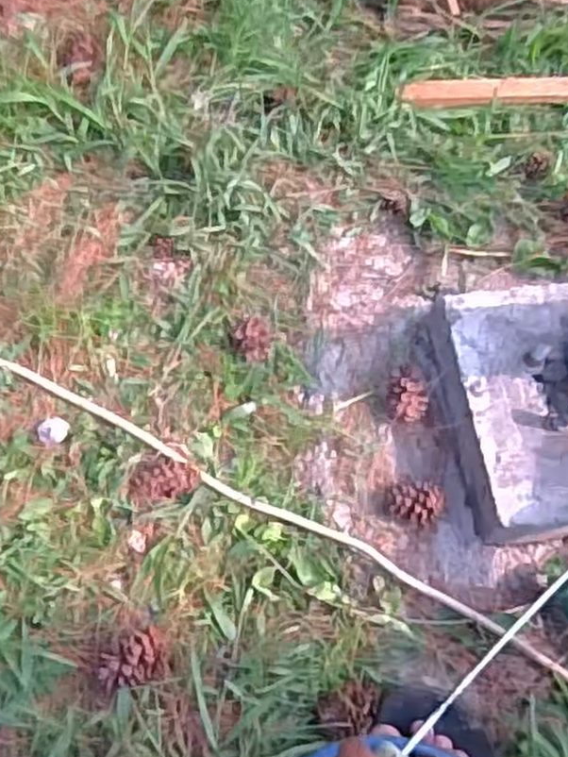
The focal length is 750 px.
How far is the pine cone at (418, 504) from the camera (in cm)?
72.8
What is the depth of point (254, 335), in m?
0.78
